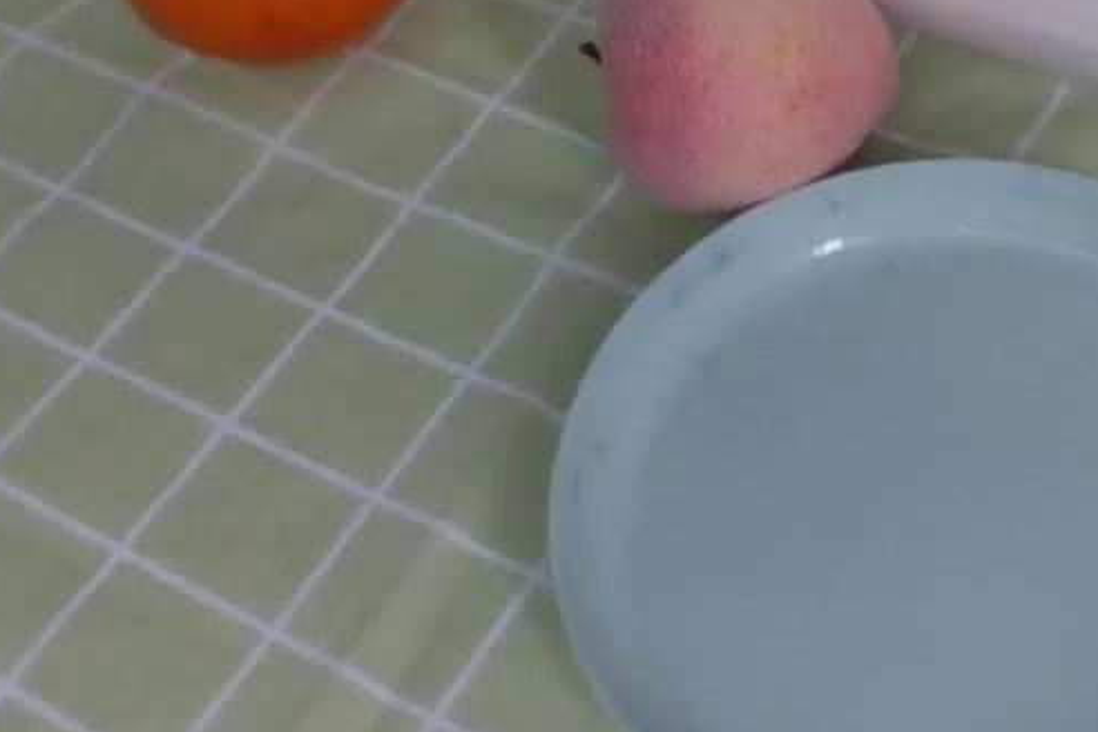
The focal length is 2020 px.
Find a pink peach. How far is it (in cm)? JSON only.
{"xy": [746, 45], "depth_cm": 49.5}
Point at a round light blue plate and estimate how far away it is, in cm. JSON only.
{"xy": [962, 480], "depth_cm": 48.1}
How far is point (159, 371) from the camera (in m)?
0.53
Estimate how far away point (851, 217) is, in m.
0.52
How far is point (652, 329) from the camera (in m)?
0.50
